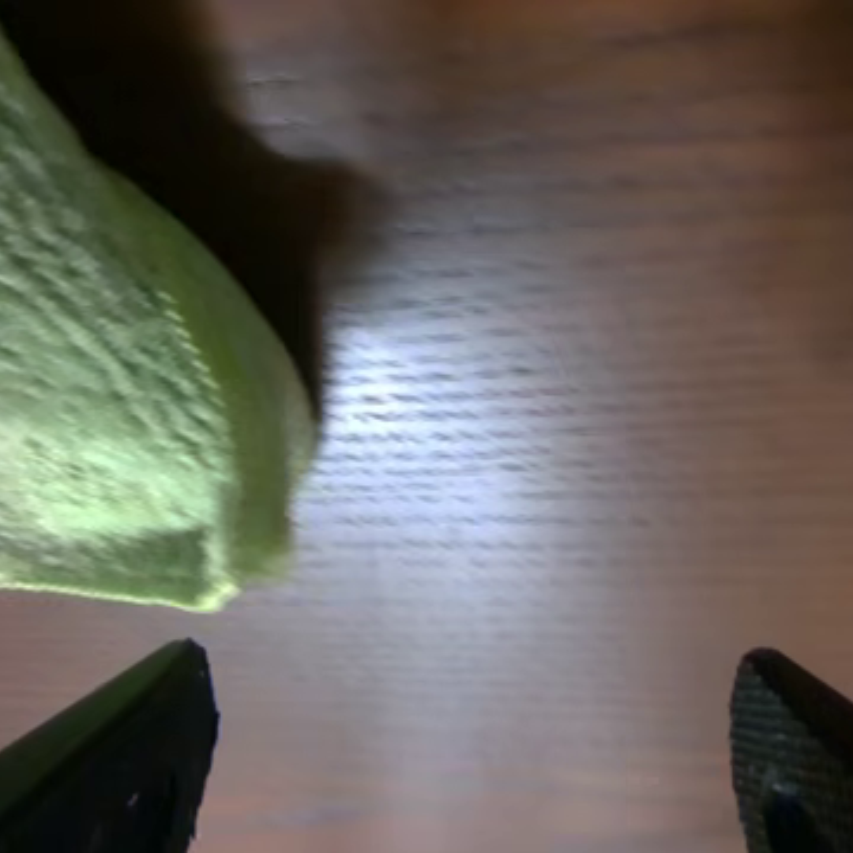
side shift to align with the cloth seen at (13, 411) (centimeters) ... left by 6.2
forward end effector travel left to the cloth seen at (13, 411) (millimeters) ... 23
